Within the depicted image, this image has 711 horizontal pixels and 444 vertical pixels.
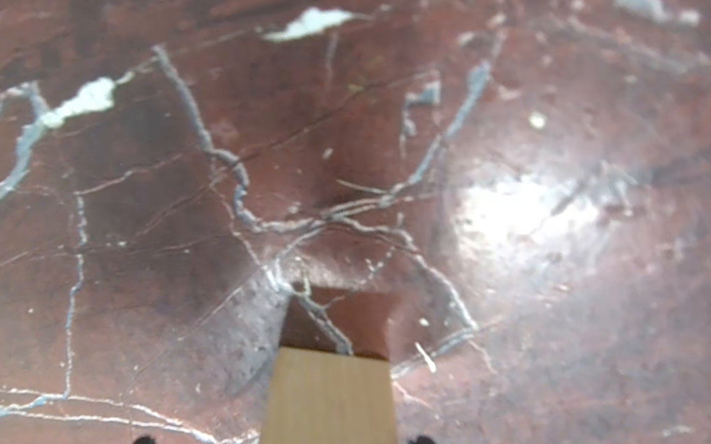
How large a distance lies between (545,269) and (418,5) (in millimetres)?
60

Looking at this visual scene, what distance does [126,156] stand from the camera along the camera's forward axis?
0.303 feet

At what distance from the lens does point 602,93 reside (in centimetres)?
8.9

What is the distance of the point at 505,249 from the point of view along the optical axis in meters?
0.10

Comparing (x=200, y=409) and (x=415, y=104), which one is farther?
(x=200, y=409)

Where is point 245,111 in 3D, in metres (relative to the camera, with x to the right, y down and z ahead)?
(-0.024, -0.022, 0.089)

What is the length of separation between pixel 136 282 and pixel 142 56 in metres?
0.05

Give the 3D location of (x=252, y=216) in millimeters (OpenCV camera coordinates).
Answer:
(-25, -1, 99)

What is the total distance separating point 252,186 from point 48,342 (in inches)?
3.21

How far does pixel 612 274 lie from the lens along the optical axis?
10.5 centimetres

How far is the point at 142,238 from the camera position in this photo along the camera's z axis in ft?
0.33

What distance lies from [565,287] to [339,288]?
0.05 m

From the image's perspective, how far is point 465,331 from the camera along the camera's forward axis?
0.368ft

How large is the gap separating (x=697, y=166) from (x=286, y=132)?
8.0 centimetres

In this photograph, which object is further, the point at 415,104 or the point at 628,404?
the point at 628,404

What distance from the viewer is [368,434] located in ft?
0.32

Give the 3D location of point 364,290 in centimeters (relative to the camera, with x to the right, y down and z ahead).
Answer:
(0.1, 1.5, 10.7)

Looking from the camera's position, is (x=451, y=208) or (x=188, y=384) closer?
(x=451, y=208)

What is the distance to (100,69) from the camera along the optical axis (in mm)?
84

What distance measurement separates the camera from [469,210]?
0.10 metres

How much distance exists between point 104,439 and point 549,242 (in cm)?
14.2
